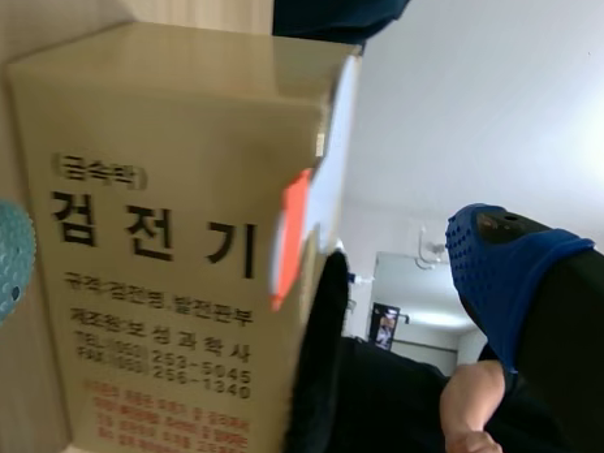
Q: Could you estimate how far pixel 374,142 is from the camera in inches?
A: Somewhere near 77.4 inches.
Q: closest to cam between pixel 549,206 and pixel 25,366?
A: Pixel 25,366 is in front.
Q: Let me know the depth of pixel 277,411. (in inches)
A: Somewhere near 7.5 inches.
